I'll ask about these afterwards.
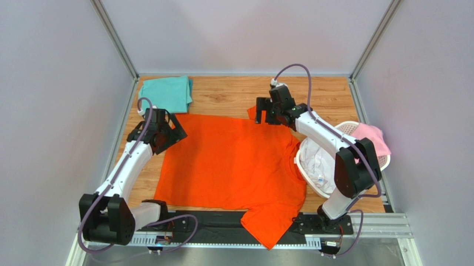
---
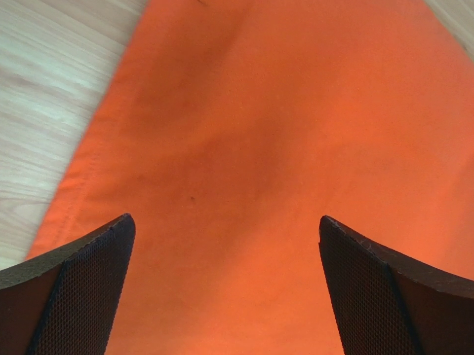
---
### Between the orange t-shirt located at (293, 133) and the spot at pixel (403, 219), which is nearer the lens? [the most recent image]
the orange t-shirt located at (293, 133)

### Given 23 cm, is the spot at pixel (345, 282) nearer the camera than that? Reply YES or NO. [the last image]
YES

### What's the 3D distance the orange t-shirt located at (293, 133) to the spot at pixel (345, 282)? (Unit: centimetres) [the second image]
17 cm

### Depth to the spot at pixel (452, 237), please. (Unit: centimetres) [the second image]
37 cm

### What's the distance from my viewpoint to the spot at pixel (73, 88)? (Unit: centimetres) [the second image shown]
21 cm

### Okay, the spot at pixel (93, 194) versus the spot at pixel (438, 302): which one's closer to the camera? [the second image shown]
the spot at pixel (438, 302)

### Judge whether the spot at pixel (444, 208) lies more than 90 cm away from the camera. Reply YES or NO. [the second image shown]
NO

